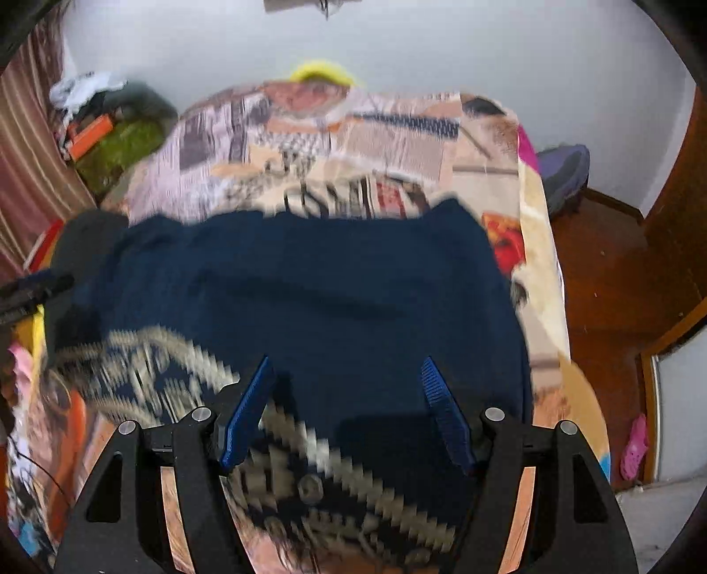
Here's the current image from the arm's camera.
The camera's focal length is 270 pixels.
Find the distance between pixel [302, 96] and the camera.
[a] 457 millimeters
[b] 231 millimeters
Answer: a
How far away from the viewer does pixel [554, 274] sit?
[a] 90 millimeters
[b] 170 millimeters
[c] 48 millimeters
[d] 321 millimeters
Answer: d
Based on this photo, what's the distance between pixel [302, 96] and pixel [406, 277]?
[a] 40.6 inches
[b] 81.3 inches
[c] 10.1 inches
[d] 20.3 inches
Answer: d
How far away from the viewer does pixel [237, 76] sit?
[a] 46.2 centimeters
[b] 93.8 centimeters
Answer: b
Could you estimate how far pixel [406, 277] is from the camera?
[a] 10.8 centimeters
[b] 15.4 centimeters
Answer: b
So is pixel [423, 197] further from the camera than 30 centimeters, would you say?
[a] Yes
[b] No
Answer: a
